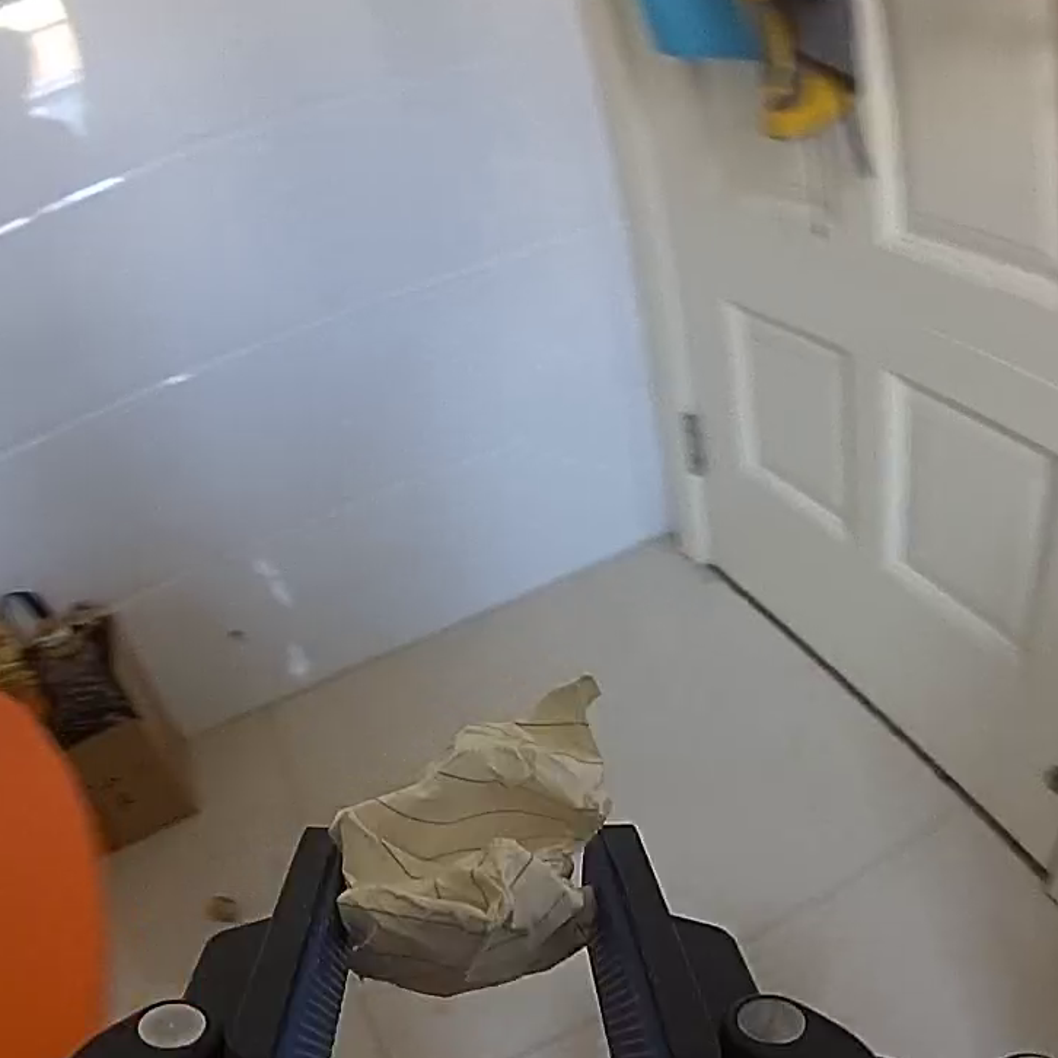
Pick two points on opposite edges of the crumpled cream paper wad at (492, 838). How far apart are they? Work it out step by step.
Actual span ~ 3.4 cm
Edge pixels: (341, 851), (598, 829)
Apparent span = sqrt((598 - 341)**2 + (851 - 829)**2) = 258 px
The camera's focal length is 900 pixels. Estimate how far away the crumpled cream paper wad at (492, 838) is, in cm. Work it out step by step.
Distance = focal length * actual span / apparent span = 900 * 3.4 / 258 = 11.9 cm
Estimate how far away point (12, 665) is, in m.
1.122
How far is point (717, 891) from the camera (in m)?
0.974
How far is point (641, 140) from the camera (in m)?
1.038
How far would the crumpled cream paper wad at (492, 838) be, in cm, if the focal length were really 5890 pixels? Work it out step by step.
Distance = focal length * actual span / apparent span = 5890 * 3.4 / 258 = 77.6 cm
